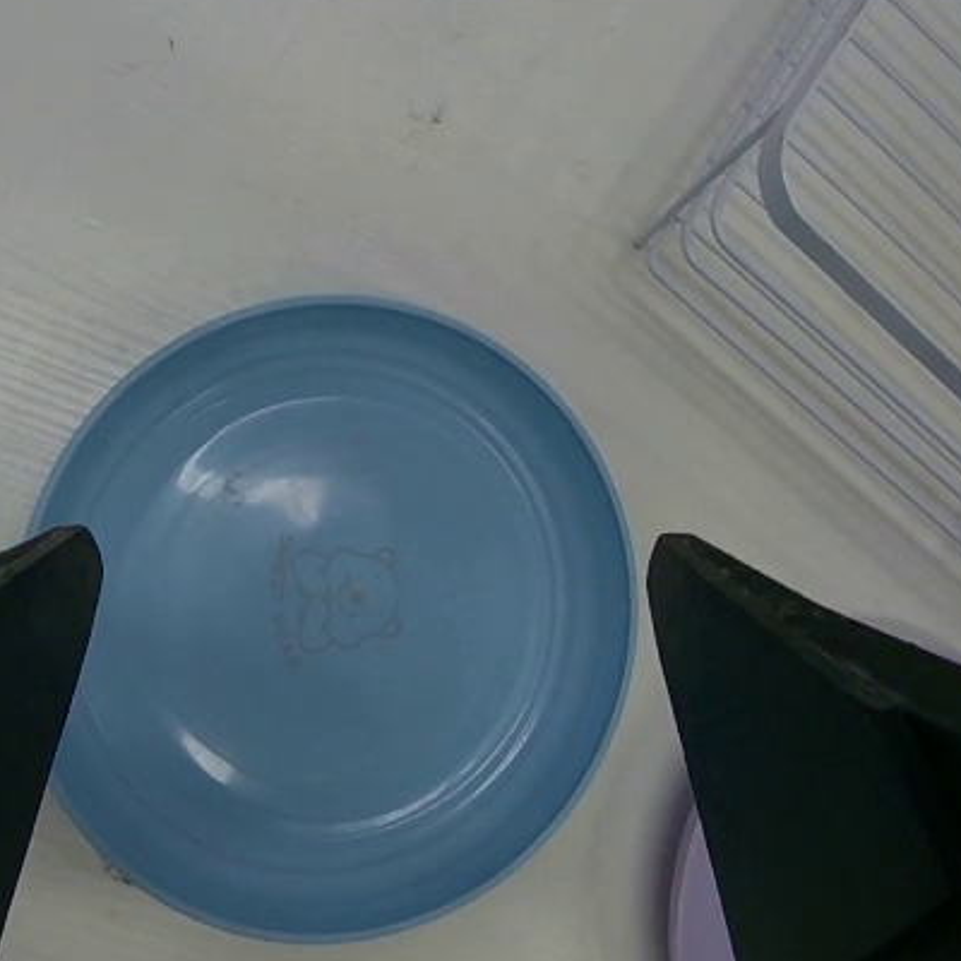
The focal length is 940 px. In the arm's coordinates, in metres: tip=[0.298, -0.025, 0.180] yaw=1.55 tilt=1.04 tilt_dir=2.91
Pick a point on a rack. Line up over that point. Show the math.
Rack: at (928, 227)
Going straight down, the gripper lands at: (224, 552)
Gap right in the picture ~ 0.302 m
Gap up in the picture ~ 0.143 m
Picture right, in the arm's axes = (cos(yaw), sin(yaw)) = (cos(1.55), sin(1.55)) = (0.021, 1.000)
Picture up, in the arm's axes = (-sin(yaw), cos(yaw)) = (-1.000, 0.021)
Move = gap right * picture right + gap up * picture up = 0.302 * (0.021, 1.000) + 0.143 * (-1.000, 0.021) = (-0.137, 0.305) m
Target = tip + move = (0.298, -0.025) + (-0.137, 0.305) = (0.161, 0.280) m
Length of the move = sqrt((-0.137)**2 + 0.305**2) = 0.334 m
Lined up before the move (within 0.02 m)? 0.334 >= 0.02, so no
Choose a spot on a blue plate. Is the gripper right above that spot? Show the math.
Blue plate: at (351, 690)
Going straight down, the gripper lands at: (224, 552)
Gap right in the picture ~ 0.043 m
Gap up in the picture ~ -0.044 m
Picture right, in the arm's axes = (cos(yaw), sin(yaw)) = (cos(1.55), sin(1.55)) = (0.021, 1.000)
Picture up, in the arm's axes = (-sin(yaw), cos(yaw)) = (-1.000, 0.021)
Move = gap right * picture right + gap up * picture up = 0.043 * (0.021, 1.000) + (-0.044) * (-1.000, 0.021) = (0.045, 0.042) m
Target = tip + move = (0.298, -0.025) + (0.045, 0.042) = (0.343, 0.017) m
Length of the move = sqrt(0.045**2 + 0.042**2) = 0.062 m
Lined up (within 0.02 m)? 0.062 >= 0.02, so no
